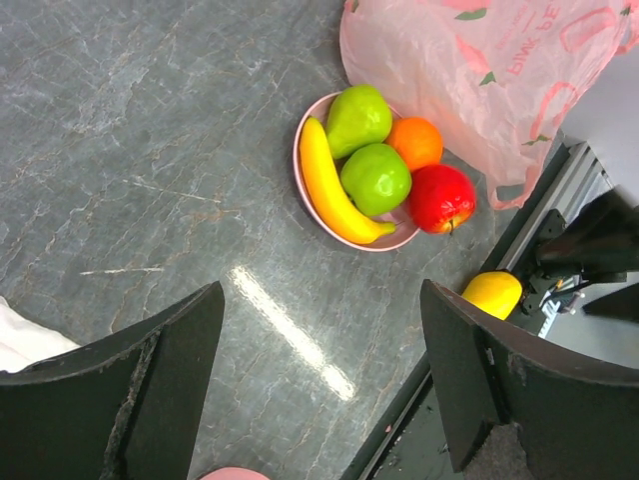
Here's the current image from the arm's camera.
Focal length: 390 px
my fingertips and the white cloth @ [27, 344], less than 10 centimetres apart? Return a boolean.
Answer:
False
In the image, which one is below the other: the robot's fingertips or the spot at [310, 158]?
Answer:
The robot's fingertips
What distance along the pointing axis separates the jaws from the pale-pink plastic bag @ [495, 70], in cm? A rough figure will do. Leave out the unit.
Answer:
37
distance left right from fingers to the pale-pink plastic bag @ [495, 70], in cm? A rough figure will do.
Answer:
right 20
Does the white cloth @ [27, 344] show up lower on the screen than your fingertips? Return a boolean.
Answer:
True
